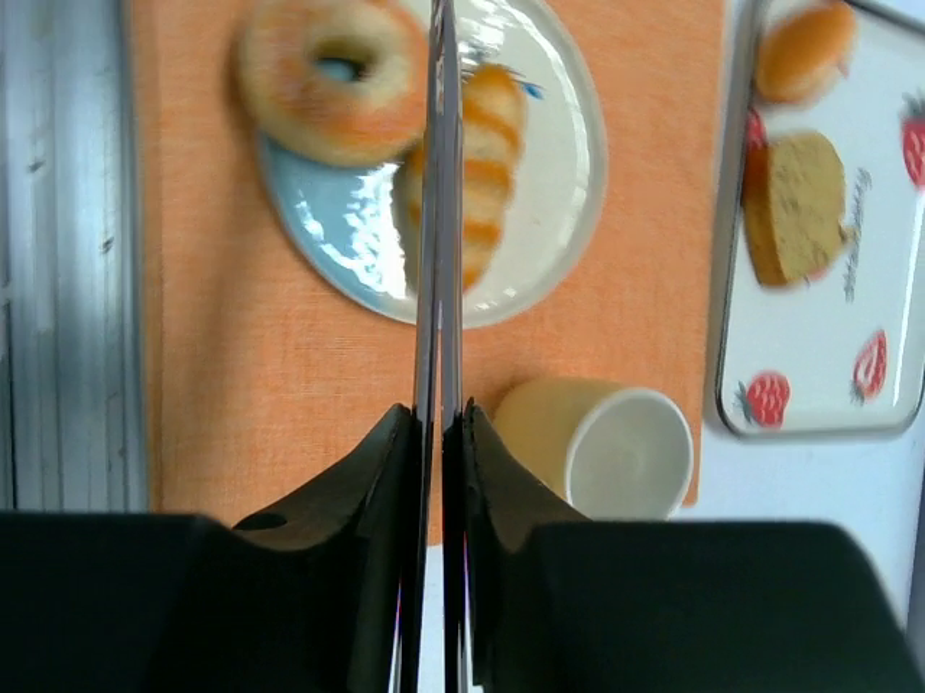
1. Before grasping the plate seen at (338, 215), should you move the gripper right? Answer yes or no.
no
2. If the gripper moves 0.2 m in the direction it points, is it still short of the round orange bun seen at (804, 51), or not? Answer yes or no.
yes
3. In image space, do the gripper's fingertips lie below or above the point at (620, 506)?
above
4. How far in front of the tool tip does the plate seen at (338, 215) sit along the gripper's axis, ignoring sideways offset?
0.169 m
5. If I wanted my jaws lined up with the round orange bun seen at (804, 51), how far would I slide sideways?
0.243 m right
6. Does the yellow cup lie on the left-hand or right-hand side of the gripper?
right
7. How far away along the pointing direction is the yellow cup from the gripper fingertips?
0.093 m
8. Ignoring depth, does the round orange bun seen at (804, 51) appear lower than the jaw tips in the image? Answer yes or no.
no
